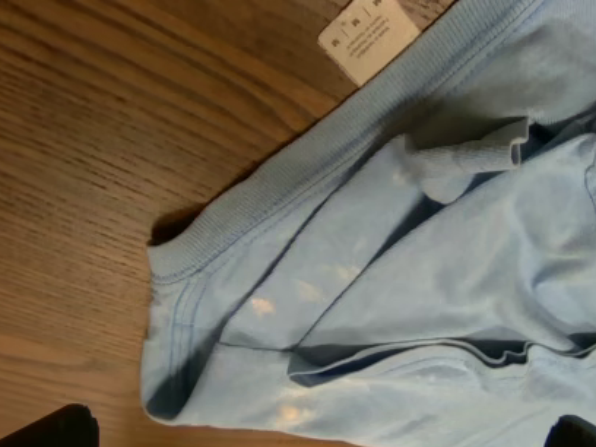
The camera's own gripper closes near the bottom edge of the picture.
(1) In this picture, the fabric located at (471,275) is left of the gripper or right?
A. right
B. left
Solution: A
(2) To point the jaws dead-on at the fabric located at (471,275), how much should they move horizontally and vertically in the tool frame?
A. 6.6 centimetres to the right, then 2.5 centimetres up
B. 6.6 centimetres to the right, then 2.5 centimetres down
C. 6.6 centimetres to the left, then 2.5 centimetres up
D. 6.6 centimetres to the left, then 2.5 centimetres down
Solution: B
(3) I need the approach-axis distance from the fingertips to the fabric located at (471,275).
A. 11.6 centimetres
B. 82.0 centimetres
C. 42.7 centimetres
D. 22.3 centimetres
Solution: A
